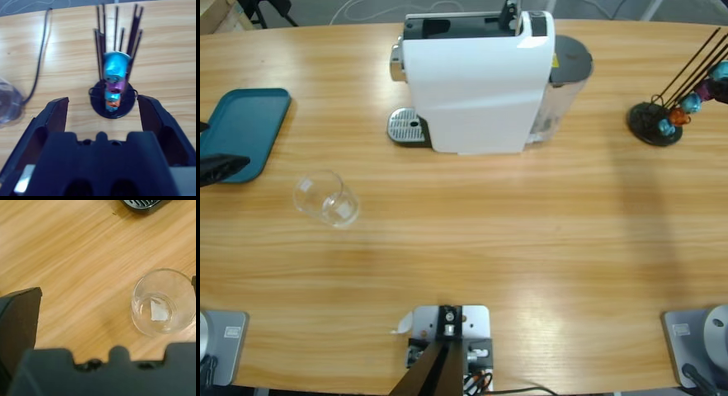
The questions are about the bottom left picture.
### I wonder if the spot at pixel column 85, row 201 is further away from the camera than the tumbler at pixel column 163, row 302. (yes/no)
yes

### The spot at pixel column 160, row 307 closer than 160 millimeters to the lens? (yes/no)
no

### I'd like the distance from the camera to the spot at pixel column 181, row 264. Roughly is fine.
about 31 centimeters

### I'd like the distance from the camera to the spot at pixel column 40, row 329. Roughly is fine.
about 31 centimeters

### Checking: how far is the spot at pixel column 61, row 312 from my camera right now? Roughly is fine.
about 31 centimeters

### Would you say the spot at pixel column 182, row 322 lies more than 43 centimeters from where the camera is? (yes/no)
no

